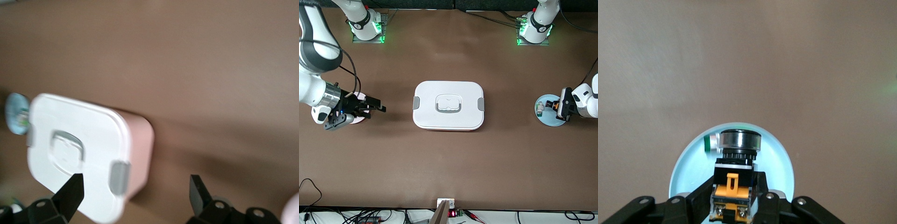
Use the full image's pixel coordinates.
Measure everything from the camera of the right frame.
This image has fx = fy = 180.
The estimated depth of the orange switch @ (735, 179) from the camera is 0.12 metres.
The 3D distance between the surface at (845, 208) and the surface at (733, 215) comes to 0.30 metres.
Between the surface at (728, 194) and the surface at (806, 111), the distance is 0.25 metres.
